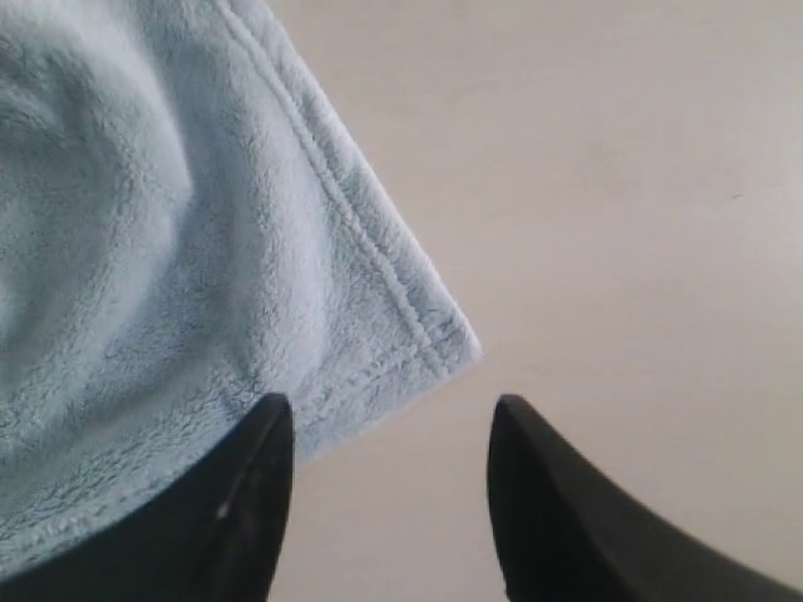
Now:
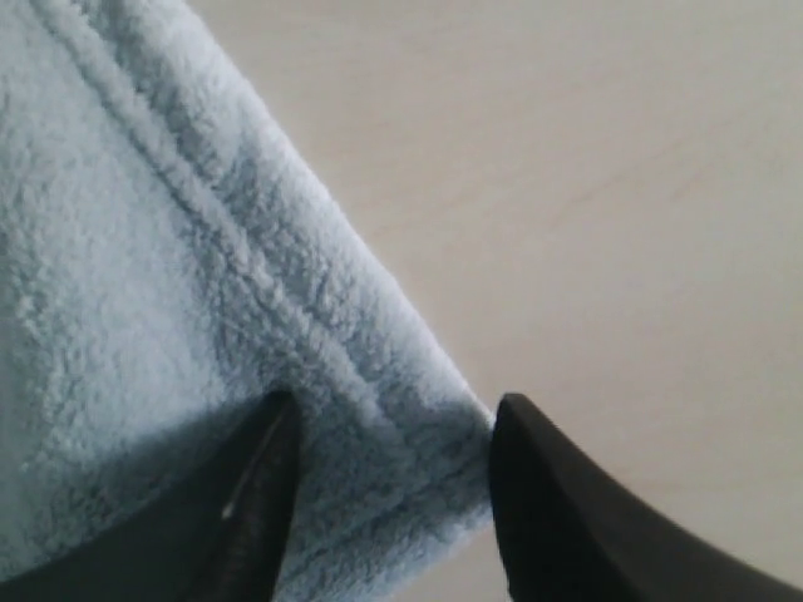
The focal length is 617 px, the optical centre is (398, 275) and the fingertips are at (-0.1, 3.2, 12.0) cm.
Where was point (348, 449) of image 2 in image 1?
[392, 321]
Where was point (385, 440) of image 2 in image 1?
[410, 317]
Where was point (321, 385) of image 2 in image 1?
[381, 284]
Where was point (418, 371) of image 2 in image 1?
[426, 281]
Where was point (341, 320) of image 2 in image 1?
[392, 251]
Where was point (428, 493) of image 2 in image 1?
[429, 348]
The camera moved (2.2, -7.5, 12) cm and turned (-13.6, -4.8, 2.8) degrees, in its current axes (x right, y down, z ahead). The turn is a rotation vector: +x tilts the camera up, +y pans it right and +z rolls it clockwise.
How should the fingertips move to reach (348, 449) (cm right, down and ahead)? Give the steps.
In image 1: (392, 321)
Lens distortion: small
Without the rotation = (392, 321) rotated by (13.6, 4.8, -2.8) degrees = (443, 172)
Shift in y = 172 - 449 = -277 px
Pixels from centre = 172 - 275 = -103 px
Depth = (focal length * move down - pixels from centre * move ahead) / shift = (617 * (-7.5) - (-103) * 12) / (-277) = (-4627.5 - (-1236)) / (-277) = -3391.5 / (-277) = 12.2 cm
Right of the camera = (x - centre x) * depth / focal length = (348 - 398) * 12.2 / 617 = -1.0 cm
Down from the camera = (y - centre y) * depth / focal length = (449 - 275) * 12.2 / 617 = 3.4 cm
From the fingertips = (right, down, depth) - fingertips = (-1.0, 3.4, 12.2) - (-0.1, 3.2, 12.0) = (-0.9, 0.2, 0.2) cm
Between the fingers? yes
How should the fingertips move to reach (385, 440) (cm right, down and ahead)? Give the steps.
In image 1: (410, 317)
Lens distortion: small
Without the rotation = (410, 317) rotated by (13.6, 4.8, -2.8) degrees = (461, 167)
Shift in y = 167 - 440 = -273 px
Pixels from centre = 167 - 275 = -108 px
Depth = (focal length * move down - pixels from centre * move ahead) / shift = (617 * (-7.5) - (-108) * 12) / (-273) = (-4627.5 - (-1296)) / (-273) = -3331.5 / (-273) = 12.2 cm
Right of the camera = (x - centre x) * depth / focal length = (385 - 398) * 12.2 / 617 = -0.3 cm
Down from the camera = (y - centre y) * depth / focal length = (440 - 275) * 12.2 / 617 = 3.3 cm
From the fingertips = (right, down, depth) - fingertips = (-0.3, 3.3, 12.2) - (-0.1, 3.2, 12.0) = (-0.2, 0.1, 0.2) cm
Between the fingers? yes
